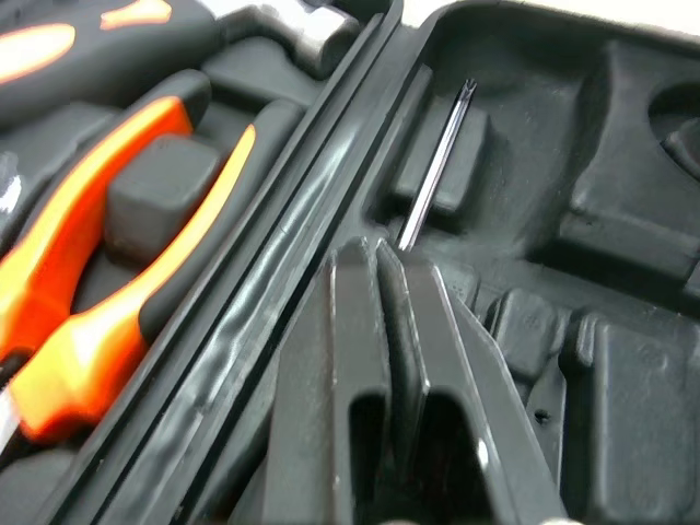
depth order the point at 384,88 vs the point at 132,412 - farther ... The point at 384,88
the point at 266,160 camera depth ... 4.6 inches
the point at 614,70 depth (from camera) ... 5.4 inches
lens-to-point at 563,343 distance ... 3.9 inches
the point at 384,88 distance from the point at 563,343 ... 3.3 inches
camera-to-point at 499,416 distance ... 2.2 inches
the point at 48,177 camera range ... 4.4 inches
measured distance the point at 266,160 to the point at 499,416 ... 3.5 inches
